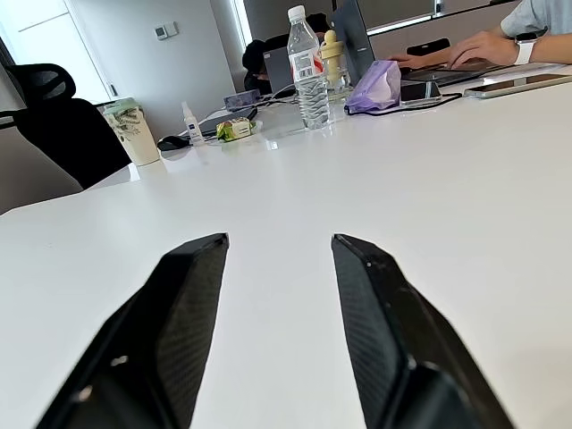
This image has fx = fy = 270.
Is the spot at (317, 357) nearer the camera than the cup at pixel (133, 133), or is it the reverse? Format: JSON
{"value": "spot at (317, 357)"}

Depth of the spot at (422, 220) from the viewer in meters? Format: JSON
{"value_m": 0.226}

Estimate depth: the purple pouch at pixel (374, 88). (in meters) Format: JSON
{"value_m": 0.587}

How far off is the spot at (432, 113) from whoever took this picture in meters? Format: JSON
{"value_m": 0.487}

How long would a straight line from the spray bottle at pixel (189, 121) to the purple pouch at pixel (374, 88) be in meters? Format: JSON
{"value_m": 0.478}

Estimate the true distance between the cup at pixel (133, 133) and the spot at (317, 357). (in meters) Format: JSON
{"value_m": 0.693}

